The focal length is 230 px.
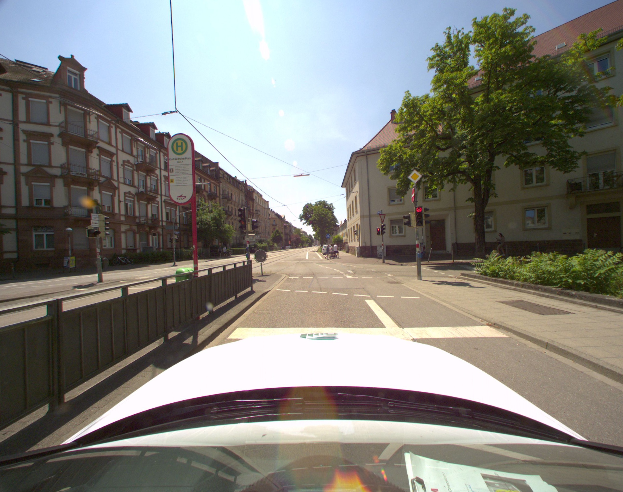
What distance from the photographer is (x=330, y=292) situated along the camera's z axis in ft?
25.0

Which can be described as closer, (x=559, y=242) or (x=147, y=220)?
(x=559, y=242)

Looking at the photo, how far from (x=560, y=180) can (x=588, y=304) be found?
16.6m

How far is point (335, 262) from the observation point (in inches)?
812

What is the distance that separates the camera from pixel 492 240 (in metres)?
18.4

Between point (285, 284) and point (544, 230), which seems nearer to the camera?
point (285, 284)

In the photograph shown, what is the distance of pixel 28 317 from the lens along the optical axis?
5.52 meters

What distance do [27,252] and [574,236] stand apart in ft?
138

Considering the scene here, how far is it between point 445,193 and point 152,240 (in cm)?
3466

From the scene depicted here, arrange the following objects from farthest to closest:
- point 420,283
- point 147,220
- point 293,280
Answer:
1. point 147,220
2. point 293,280
3. point 420,283

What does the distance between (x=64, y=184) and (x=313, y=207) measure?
45.5m

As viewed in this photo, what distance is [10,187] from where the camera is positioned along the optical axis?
19.6m

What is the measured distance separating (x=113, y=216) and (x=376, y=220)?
90.0 ft

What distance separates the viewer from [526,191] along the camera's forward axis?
56.1 feet

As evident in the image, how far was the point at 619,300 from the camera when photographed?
4.51 metres

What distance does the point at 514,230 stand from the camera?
57.7ft

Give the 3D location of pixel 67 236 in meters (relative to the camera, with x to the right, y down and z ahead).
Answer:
(-22.32, -0.75, 20.98)

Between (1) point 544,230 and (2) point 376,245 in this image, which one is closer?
(1) point 544,230

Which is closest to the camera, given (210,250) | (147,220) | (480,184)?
(480,184)

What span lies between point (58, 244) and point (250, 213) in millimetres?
53164

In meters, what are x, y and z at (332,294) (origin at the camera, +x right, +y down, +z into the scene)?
(0.53, 1.54, 7.32)

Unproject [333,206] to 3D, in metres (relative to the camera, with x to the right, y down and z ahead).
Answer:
(4.91, -10.16, 63.79)

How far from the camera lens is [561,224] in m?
16.0
